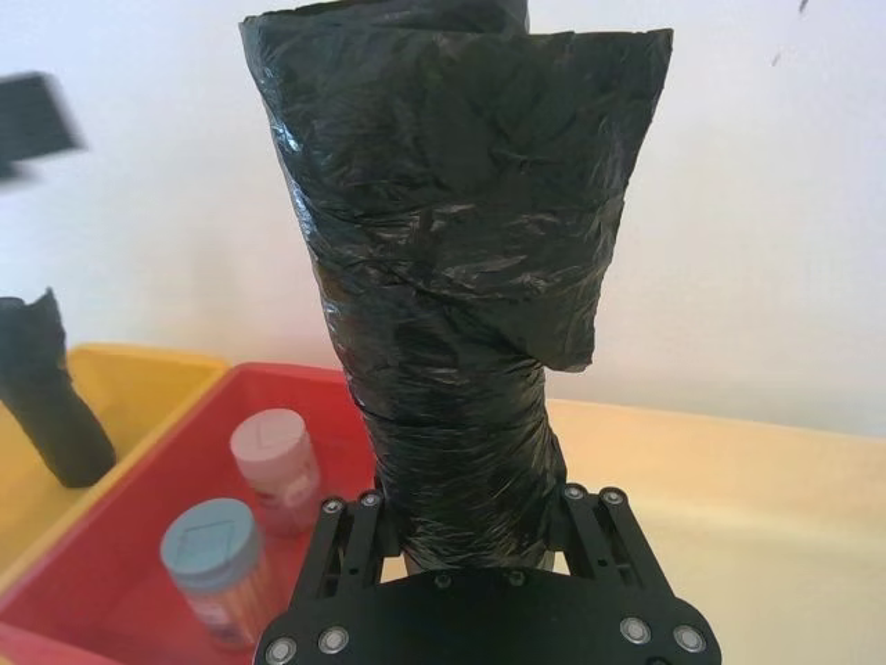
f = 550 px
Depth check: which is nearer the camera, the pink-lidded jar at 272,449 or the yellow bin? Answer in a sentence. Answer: Looking at the pink-lidded jar at 272,449 and the yellow bin, what sits nearer the lens is the pink-lidded jar.
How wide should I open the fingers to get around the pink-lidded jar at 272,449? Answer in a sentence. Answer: The pink-lidded jar at 272,449 is approximately 0.044 m in width.
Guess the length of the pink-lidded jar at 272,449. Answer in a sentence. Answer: At full length, the pink-lidded jar at 272,449 measures close to 0.088 m.
